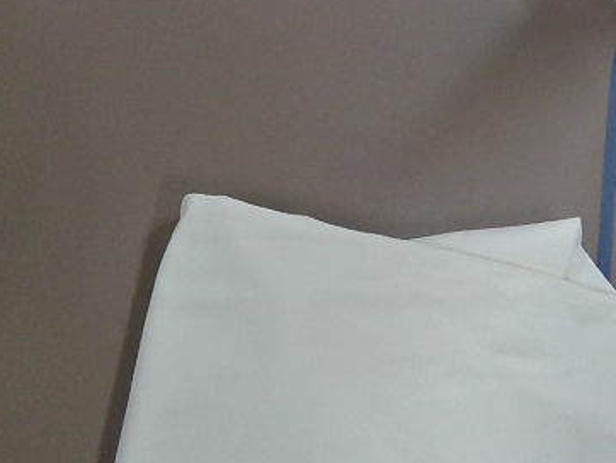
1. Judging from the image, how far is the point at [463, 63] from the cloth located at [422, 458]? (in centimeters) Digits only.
22.2
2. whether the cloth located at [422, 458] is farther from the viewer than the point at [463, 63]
No.
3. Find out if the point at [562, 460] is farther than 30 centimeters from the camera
Yes.
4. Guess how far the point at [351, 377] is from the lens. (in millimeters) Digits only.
363
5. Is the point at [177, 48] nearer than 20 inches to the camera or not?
Yes.
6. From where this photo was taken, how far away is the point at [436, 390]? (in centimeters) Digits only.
37.5
